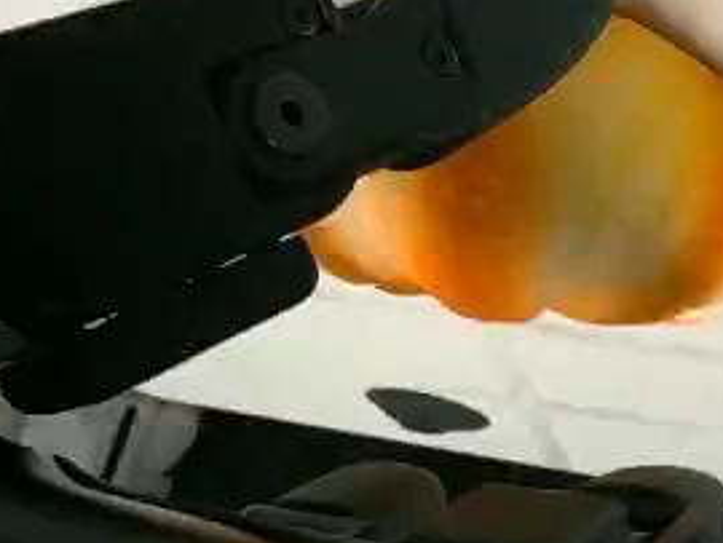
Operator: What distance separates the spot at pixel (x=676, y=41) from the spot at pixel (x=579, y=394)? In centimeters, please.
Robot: 24.5
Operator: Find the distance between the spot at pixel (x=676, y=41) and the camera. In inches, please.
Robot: 6.9
